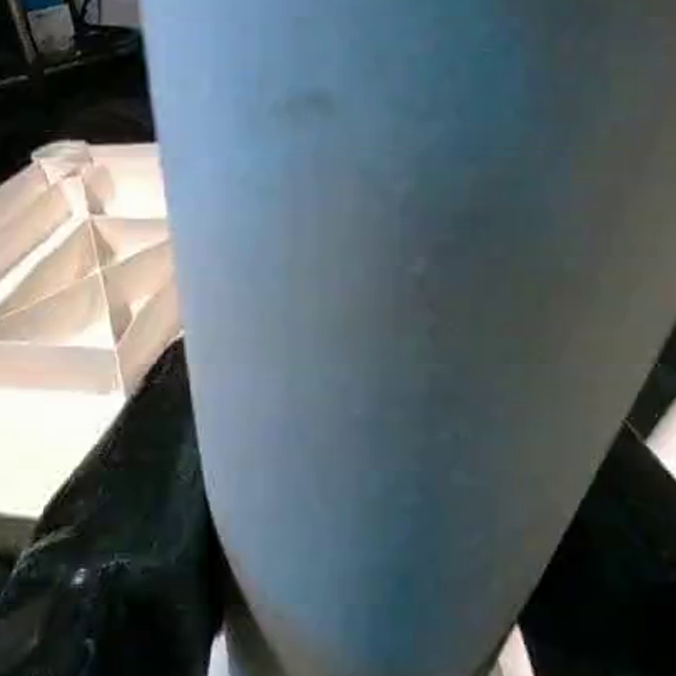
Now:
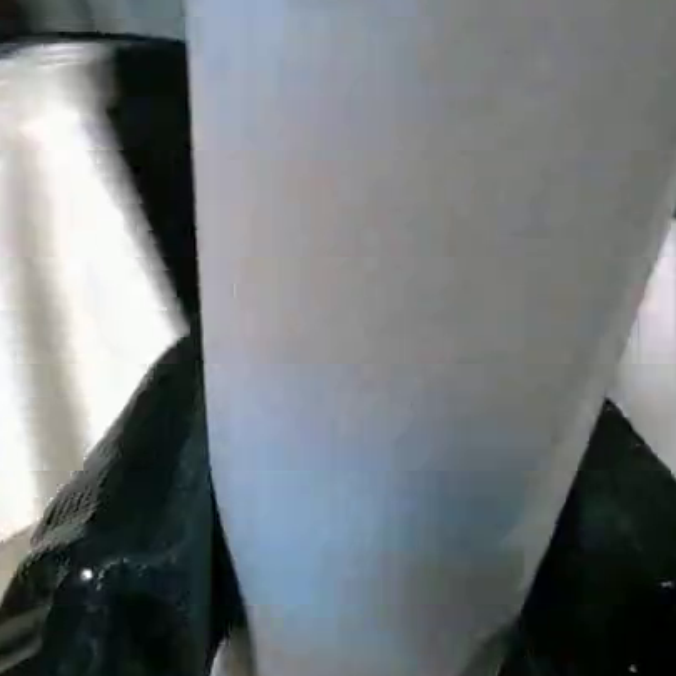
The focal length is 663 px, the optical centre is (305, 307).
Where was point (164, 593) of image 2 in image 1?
on the gripper
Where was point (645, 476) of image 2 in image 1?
on the gripper
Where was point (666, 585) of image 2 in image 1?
on the gripper
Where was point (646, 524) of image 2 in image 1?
on the gripper
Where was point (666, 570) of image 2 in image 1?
on the gripper
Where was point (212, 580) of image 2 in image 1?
on the gripper
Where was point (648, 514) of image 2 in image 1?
on the gripper
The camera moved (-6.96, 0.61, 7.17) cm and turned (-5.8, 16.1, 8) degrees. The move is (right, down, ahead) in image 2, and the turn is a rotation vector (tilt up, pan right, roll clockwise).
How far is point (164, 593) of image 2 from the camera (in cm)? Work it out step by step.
Same point in image 1: it moves with the camera, so can't triangulate
Depth ~ 6.1 cm
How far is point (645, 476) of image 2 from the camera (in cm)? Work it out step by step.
Same point in image 1: it moves with the camera, so can't triangulate
Depth ~ 6.9 cm
